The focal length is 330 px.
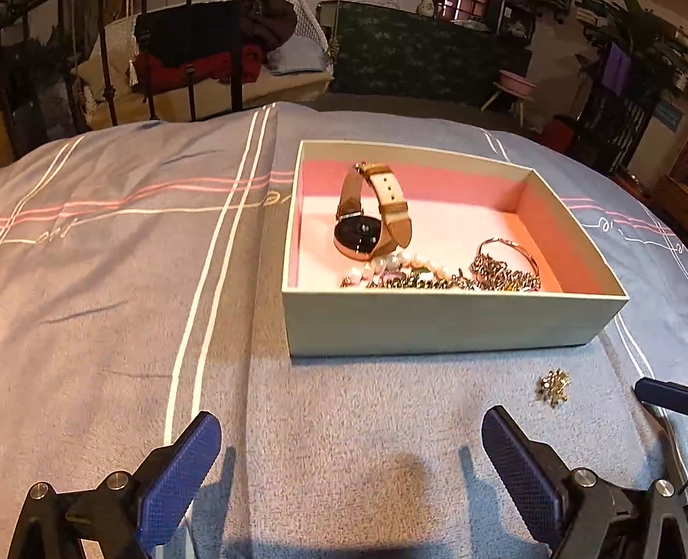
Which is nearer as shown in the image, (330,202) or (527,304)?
(527,304)

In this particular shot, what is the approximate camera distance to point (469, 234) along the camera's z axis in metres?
0.245

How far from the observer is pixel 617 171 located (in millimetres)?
1707

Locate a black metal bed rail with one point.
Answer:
(108,93)

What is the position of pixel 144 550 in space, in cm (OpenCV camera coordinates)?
(-4.2, 5.3, 4.0)

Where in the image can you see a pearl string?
[390,265]

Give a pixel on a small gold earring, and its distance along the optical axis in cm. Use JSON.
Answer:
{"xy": [553, 386], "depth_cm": 15.0}

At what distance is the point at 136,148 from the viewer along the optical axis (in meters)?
0.332

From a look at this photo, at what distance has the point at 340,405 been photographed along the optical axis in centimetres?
14.2

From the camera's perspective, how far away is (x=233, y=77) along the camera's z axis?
2.389 ft

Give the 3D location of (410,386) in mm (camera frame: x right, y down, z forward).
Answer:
(33, 52, 152)

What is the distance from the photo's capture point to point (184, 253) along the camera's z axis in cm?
21.5

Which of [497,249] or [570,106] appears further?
[570,106]

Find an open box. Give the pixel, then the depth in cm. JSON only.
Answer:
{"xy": [438, 322], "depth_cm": 14.6}

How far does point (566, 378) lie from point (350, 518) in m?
0.140

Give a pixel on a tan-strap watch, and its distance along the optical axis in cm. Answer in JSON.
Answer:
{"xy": [371, 220], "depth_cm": 22.8}

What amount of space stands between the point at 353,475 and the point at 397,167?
216mm

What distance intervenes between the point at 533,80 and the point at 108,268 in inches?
137.16

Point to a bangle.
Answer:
[507, 268]

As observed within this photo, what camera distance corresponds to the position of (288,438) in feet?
0.424

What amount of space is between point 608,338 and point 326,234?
0.226m

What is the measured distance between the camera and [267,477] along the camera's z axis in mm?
116

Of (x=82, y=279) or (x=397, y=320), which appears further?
(x=82, y=279)
